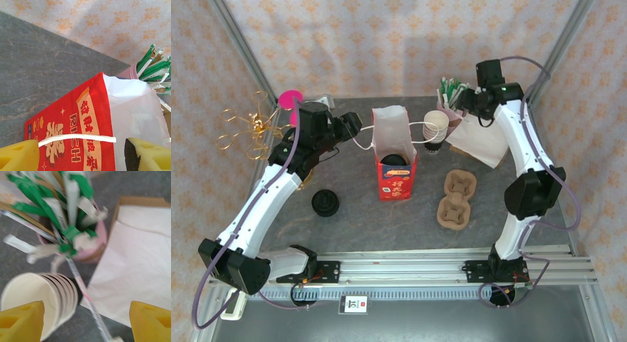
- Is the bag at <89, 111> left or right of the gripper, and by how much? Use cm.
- Something like 1.0 cm to the right.
